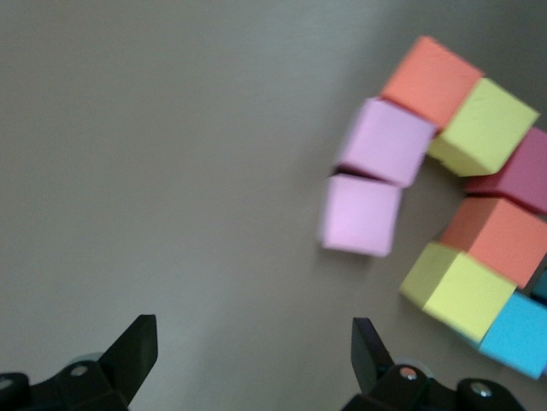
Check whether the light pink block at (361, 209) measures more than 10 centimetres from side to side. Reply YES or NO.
NO.
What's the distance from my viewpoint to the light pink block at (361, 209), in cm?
29.1 centimetres.
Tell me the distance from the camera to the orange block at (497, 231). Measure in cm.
28.5 centimetres.
